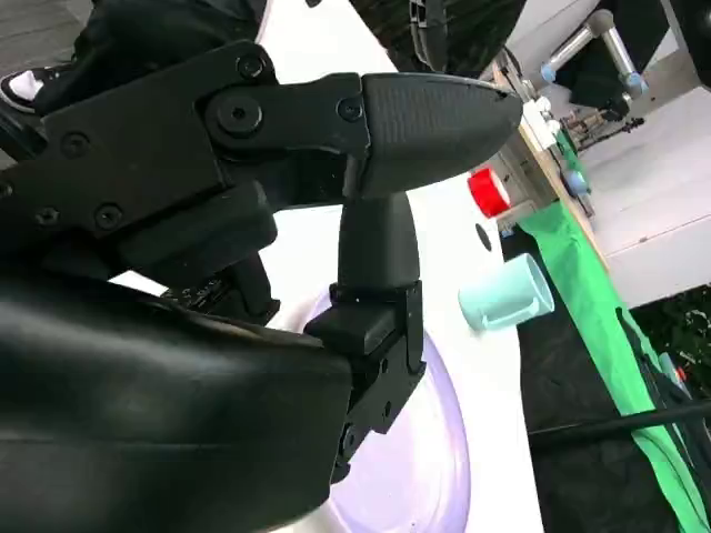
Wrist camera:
pixel [297, 319] camera depth: 28.4 centimeters
pixel [187, 17] depth from viewpoint: 72.3 centimeters
pixel [411, 419] distance to camera: 32.4 centimeters
nearer of pixel [389, 495] and pixel [238, 293]: Pixel [238, 293]
pixel [381, 498] range from camera: 26.4 centimeters
